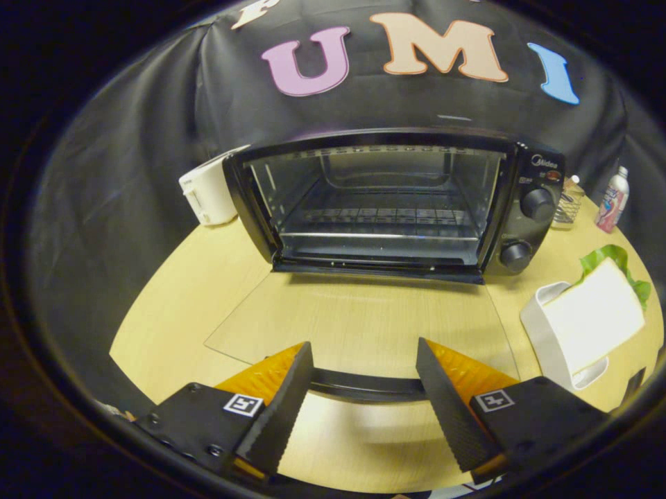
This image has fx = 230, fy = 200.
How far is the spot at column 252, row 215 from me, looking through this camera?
250 millimeters
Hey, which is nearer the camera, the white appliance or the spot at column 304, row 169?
the spot at column 304, row 169
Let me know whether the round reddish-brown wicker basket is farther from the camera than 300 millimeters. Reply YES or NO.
I can't see the round reddish-brown wicker basket here.
